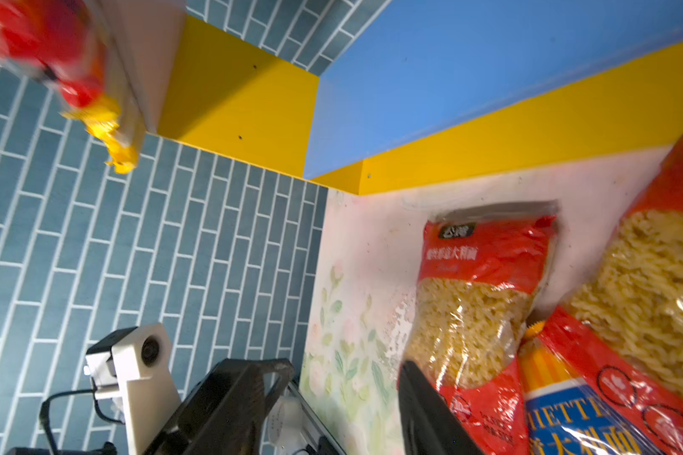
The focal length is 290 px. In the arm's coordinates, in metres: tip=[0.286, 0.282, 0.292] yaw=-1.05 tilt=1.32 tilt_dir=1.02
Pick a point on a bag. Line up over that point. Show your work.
Bag: at (489, 246)
Spot straight below the gripper: (626, 384)
Gap right in the image ≈ -0.058 m
Gap up in the image ≈ 0.116 m
Image right, in the arm's axes = (cos(yaw), sin(yaw)) = (cos(-1.05), sin(-1.05)) = (0.498, -0.867)
Image up, in the arm's axes = (-sin(yaw), cos(yaw)) = (0.867, 0.498)
Move = gap right × image right + gap up × image up = -0.058 × (0.498, -0.867) + 0.116 × (0.867, 0.498) = (0.072, 0.108) m
Target = tip + move = (0.286, 0.282) + (0.072, 0.108) = (0.358, 0.390) m
Length of the move = √(0.072² + 0.108²) = 0.130 m
Lined up to begin with (within 0.02 m)? 0.130 ≥ 0.02, so no
